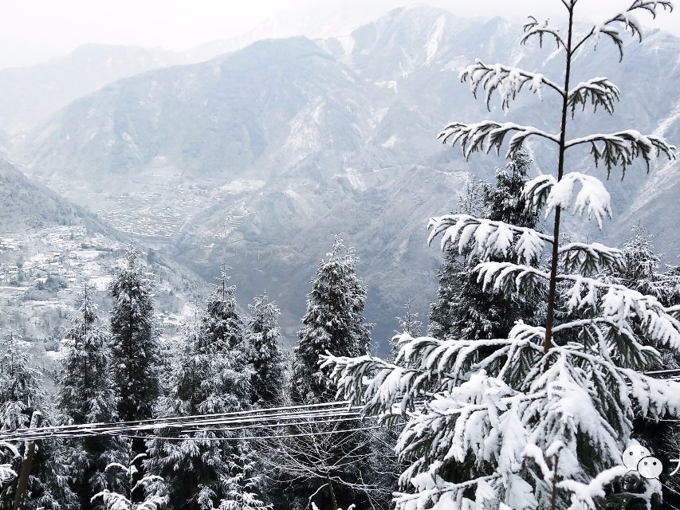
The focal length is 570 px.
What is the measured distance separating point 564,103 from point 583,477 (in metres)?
2.23

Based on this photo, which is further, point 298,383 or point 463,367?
point 298,383

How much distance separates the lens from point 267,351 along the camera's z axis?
71.5ft

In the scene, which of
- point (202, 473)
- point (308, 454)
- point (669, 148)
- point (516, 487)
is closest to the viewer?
point (516, 487)

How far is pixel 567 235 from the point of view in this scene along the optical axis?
13.2 m

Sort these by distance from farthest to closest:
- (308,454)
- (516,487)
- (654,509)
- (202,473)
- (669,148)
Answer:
1. (202,473)
2. (308,454)
3. (654,509)
4. (669,148)
5. (516,487)

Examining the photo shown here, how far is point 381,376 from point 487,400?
38.7 inches

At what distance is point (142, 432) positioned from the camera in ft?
66.0

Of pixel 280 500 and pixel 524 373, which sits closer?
pixel 524 373

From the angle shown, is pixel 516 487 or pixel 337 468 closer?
pixel 516 487

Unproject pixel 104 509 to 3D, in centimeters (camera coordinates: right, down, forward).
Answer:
(-695, 754, 1645)

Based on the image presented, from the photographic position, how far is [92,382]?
19.5m

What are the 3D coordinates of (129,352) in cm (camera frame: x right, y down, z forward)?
(-794, 369, 2106)

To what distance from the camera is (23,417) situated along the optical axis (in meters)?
15.6

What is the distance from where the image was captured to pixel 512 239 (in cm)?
379

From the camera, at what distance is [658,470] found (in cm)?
334

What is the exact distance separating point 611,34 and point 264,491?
18.5 metres

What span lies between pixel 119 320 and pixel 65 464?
17.0 feet

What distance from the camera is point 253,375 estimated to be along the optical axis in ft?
70.6

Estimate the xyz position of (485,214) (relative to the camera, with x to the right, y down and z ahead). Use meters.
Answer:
(3.68, -1.02, 14.98)

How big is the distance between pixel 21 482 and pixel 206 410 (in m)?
10.7

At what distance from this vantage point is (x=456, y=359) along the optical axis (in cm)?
390

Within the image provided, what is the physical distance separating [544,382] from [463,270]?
12.8m
